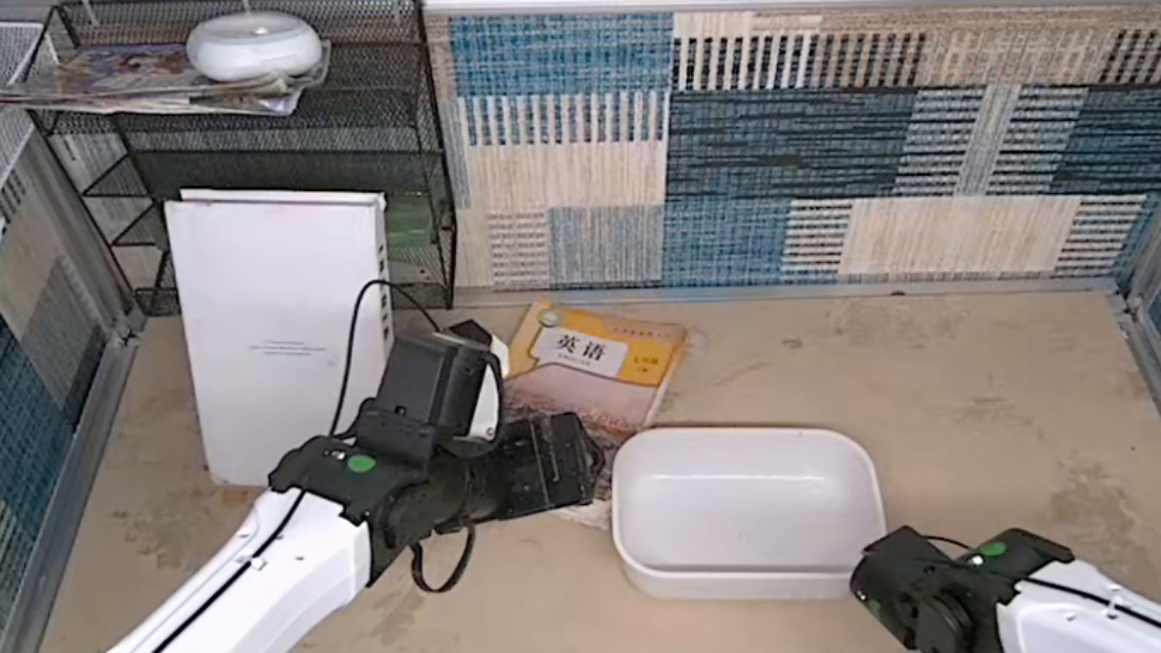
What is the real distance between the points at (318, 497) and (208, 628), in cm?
10.1
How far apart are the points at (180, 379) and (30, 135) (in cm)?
23.4
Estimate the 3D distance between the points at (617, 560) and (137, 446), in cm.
53.2
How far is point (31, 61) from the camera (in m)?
0.891
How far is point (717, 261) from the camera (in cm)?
123.8
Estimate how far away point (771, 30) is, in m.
1.026
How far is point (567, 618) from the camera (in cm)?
98.0
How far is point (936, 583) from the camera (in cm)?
65.3
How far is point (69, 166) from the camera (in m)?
1.102
